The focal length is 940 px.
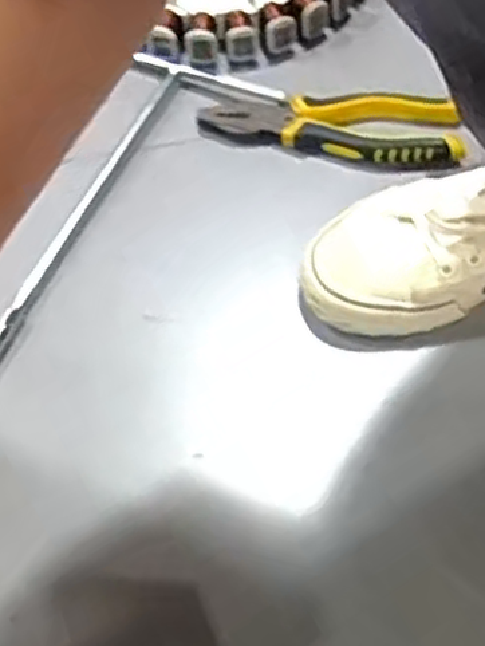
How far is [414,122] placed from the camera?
25.46 inches

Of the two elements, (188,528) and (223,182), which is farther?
(223,182)

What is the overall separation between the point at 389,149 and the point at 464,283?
0.425 ft

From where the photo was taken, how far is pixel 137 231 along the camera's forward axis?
0.63 meters

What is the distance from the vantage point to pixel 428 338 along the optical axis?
578 millimetres

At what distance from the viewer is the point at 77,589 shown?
0.53m

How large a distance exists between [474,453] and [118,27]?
337 millimetres

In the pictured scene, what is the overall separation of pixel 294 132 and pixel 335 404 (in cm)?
20.0

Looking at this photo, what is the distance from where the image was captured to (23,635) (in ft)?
1.70

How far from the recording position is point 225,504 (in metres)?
0.55

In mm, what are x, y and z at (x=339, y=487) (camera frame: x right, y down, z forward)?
(56, 93, 546)

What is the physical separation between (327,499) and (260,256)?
0.17 m

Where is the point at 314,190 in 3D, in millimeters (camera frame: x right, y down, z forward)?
(49, -91, 644)

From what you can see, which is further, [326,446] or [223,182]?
[223,182]

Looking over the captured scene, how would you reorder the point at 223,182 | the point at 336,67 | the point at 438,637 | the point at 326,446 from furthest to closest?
1. the point at 336,67
2. the point at 223,182
3. the point at 326,446
4. the point at 438,637

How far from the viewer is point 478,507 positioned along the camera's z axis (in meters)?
0.53

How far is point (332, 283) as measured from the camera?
0.57m

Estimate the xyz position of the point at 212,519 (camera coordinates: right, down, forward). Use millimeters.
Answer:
(-16, 110, 544)

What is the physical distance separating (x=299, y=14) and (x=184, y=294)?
9.48 inches

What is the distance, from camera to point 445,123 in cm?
64.5

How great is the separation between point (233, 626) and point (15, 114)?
1.018 ft

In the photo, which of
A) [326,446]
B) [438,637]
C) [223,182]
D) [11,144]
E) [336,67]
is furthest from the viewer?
[336,67]
